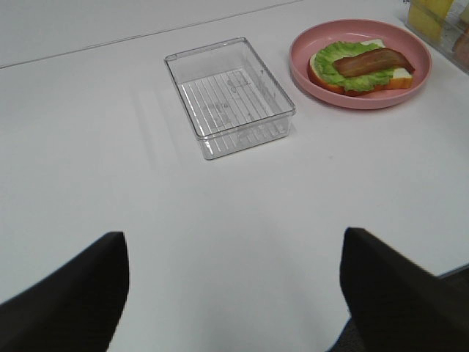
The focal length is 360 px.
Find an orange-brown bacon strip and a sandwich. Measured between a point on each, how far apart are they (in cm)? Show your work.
Orange-brown bacon strip: at (383, 58), depth ≈ 53.8 cm
Sandwich: at (347, 69), depth ≈ 53.3 cm
Gap across the image ≈ 5.7 cm
Depth gap = 53.8 − 53.3 = 0.5 cm
Straight-line distance = √(gap across the image² + depth gap²) = √(5.7² + 0.5²) = 5.7 cm
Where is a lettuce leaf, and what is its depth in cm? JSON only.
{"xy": [338, 50], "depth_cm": 57.1}
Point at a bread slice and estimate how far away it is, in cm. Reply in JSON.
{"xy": [401, 81], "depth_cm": 52.7}
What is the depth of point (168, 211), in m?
0.426
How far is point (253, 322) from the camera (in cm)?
34.0
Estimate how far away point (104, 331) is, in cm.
10.0
